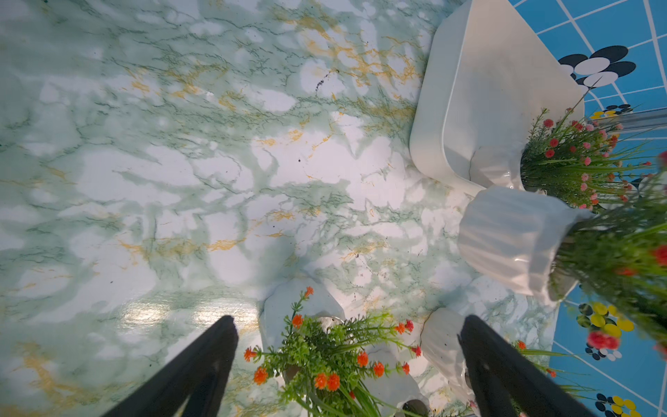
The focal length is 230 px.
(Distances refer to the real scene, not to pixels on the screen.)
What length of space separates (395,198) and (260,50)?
0.255 meters

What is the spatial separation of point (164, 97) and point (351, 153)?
0.212m

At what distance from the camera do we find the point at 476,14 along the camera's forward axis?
0.350 m

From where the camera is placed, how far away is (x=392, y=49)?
1.118 ft

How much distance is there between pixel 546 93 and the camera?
467mm

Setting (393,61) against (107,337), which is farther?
(393,61)

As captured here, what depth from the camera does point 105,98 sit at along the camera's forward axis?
0.206 m

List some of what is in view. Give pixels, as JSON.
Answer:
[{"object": "orange-flowered pot", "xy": [307, 307]}]

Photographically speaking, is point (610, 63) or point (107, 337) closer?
point (107, 337)

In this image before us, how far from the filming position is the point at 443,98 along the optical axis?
0.988 ft

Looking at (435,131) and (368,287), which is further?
(368,287)

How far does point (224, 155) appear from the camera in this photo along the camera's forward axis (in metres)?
0.251

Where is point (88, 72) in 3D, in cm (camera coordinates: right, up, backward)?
(-22.0, 9.9, -20.0)

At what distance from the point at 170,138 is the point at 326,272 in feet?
0.746

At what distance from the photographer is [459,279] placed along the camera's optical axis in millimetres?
445

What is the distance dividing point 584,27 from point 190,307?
0.751 m

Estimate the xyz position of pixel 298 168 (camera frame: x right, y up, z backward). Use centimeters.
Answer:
(-5.5, 3.3, -29.0)

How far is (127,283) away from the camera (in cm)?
22.1
